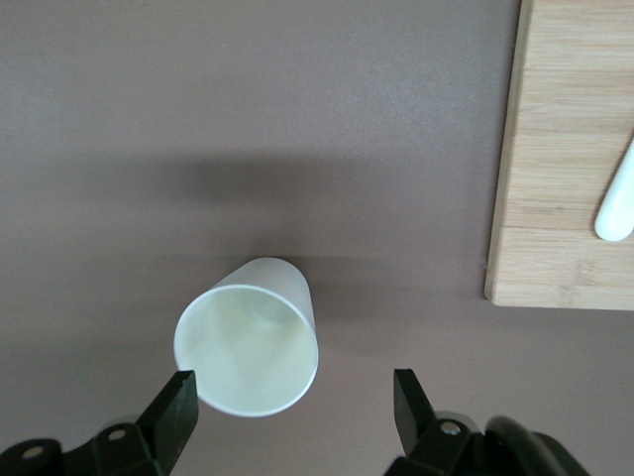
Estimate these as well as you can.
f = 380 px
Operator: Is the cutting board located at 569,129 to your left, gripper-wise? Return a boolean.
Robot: false
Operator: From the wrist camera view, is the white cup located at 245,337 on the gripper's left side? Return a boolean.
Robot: true
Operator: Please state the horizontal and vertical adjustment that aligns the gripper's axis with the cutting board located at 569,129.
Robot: right 16.3 cm and up 11.8 cm
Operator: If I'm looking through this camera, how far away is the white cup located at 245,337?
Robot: 25.7 cm
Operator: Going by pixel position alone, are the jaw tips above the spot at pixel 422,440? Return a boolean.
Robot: true
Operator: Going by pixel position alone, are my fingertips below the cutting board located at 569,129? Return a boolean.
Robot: true
